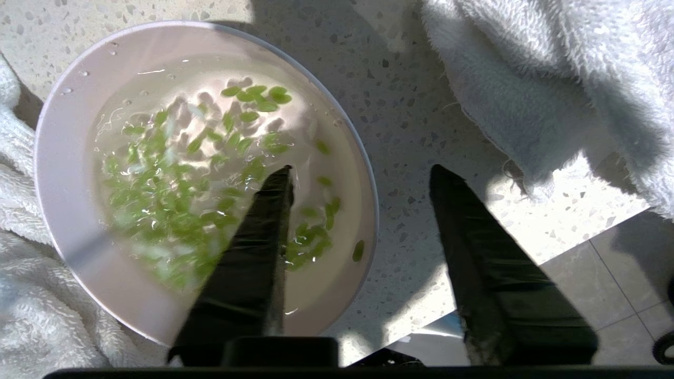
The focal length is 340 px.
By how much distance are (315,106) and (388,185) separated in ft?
0.17

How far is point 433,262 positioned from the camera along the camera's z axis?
0.19m

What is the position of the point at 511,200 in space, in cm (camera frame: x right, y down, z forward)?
(8.8, 0.4, 17.3)

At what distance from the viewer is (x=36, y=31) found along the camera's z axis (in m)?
0.16

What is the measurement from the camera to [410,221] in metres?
0.18

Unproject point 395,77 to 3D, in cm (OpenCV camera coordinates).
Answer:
(2.7, -5.4, 15.8)

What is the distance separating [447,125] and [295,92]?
7.4cm

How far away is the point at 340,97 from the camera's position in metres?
0.16

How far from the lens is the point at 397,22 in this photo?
5.98 inches

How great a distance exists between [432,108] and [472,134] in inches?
0.92

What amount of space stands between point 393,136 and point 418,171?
22 mm

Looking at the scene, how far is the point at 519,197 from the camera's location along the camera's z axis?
0.17m

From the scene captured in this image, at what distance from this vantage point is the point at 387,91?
161 millimetres

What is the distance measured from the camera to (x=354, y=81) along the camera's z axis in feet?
0.52

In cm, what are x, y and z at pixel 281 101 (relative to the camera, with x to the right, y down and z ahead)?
(-2.6, -4.2, 15.5)

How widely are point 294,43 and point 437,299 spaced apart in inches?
6.11

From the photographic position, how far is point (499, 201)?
0.569ft

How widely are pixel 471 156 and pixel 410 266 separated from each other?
0.07 meters
